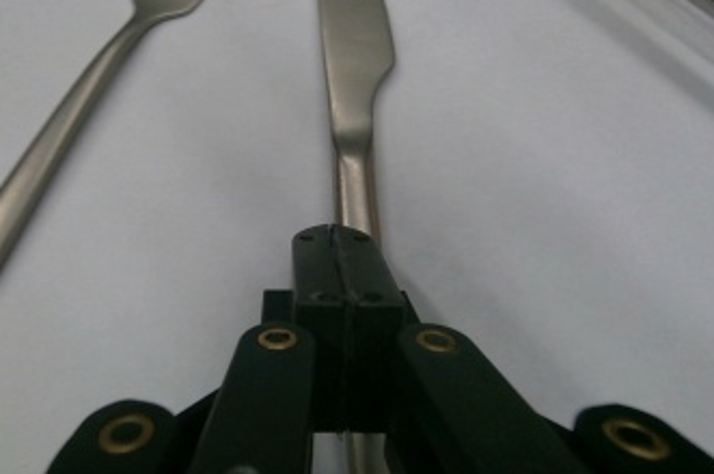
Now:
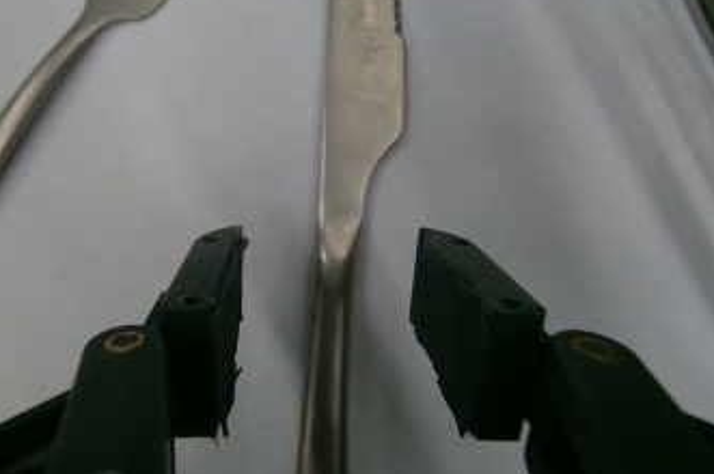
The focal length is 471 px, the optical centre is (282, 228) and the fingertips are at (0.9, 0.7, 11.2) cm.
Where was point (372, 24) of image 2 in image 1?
out of view
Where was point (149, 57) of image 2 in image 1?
[197, 39]
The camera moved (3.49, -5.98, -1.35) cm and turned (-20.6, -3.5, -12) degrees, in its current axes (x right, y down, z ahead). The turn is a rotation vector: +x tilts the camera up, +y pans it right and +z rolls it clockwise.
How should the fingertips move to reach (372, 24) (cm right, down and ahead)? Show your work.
In image 1: out of view, so can't triangulate
Estimated depth ≈ 12.4 cm
Right of the camera = (x − centre x) × depth / focal length = (372 − 282) × 12.4 / 471 = 2.4 cm
Down from the camera = (y − centre y) × depth / focal length = (24 − 228) × 12.4 / 471 = -5.4 cm
Offset = (right, down, depth) − fingertips = (2.4, -5.4, 12.4) − (0.9, 0.7, 11.2) = (1.5, -6.1, 1.2) cm
Between the fingers? no
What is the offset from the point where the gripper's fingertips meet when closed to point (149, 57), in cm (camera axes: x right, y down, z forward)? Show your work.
In image 1: (197, 39)
Lens distortion: small
Without the rotation = (197, 39) rotated by (20.6, 3.5, 12) degrees = (280, -215)
Disparity in y = -215 − 57 = -272 px
Pixels from centre = -215 − 228 = -443 px
Depth = (focal length × move down − pixels from centre × move ahead) / disparity = (471 × (-5.98) − (-443) × (-1.35)) / (-272) = (-2816.58 − 598.05) / (-272) = -3414.63 / (-272) = 12.6 cm
Right of the camera = (x − centre x) × depth / focal length = (149 − 282) × 12.6 / 471 = -3.6 cm
Down from the camera = (y − centre y) × depth / focal length = (57 − 228) × 12.6 / 471 = -4.6 cm
Offset = (right, down, depth) − fingertips = (-3.6, -4.6, 12.6) − (0.9, 0.7, 11.2) = (-4.5, -5.3, 1.4) cm
Between the fingers? no
